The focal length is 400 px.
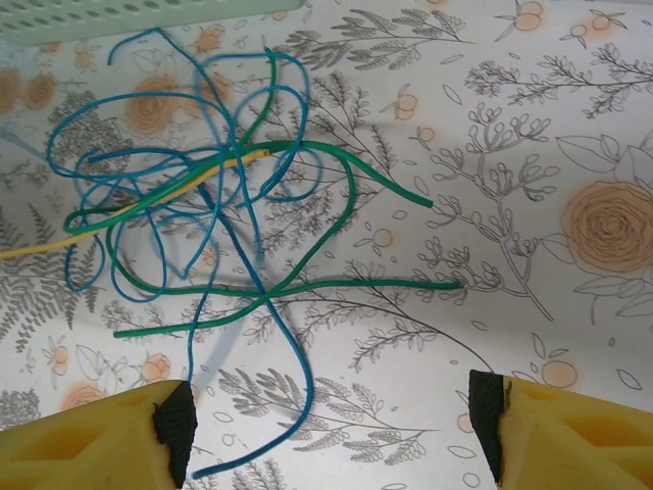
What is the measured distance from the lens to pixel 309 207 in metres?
0.207

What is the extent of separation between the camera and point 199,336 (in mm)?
216

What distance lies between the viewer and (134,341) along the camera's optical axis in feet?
0.750

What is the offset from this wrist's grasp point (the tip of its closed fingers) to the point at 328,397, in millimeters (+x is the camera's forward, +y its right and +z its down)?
(96, -2, 37)

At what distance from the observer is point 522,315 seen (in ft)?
0.556

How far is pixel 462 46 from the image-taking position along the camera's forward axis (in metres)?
0.195

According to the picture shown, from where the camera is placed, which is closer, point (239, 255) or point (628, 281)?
point (628, 281)

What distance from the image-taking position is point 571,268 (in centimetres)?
16.6

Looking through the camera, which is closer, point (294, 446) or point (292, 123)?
point (294, 446)

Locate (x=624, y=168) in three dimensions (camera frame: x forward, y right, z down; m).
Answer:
(0.166, 0.124, -0.032)

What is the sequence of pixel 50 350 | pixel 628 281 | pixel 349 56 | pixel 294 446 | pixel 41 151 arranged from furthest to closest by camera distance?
pixel 41 151
pixel 50 350
pixel 349 56
pixel 294 446
pixel 628 281

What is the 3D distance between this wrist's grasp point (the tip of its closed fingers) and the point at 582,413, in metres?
0.050

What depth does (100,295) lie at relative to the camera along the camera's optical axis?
241 millimetres

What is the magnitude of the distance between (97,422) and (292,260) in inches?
5.46

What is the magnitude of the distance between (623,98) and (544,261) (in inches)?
3.09

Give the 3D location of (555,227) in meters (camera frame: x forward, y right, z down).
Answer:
(0.171, 0.097, -0.008)

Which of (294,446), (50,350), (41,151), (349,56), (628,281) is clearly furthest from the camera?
(41,151)

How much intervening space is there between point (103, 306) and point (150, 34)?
0.179 m

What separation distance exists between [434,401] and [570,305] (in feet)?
0.232

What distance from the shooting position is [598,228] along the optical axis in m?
0.165

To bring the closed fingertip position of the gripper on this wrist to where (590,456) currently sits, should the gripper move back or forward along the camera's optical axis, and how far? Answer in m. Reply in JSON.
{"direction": "back", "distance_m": 0.035}

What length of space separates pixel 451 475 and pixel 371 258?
0.100m

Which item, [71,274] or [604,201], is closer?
[604,201]

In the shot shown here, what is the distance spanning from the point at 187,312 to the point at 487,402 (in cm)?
17.5

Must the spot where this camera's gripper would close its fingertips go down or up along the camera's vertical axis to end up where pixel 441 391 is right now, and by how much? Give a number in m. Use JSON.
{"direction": "down", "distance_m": 0.029}

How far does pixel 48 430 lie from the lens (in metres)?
0.069

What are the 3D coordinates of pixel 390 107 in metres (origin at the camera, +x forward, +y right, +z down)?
(0.202, 0.031, -0.069)
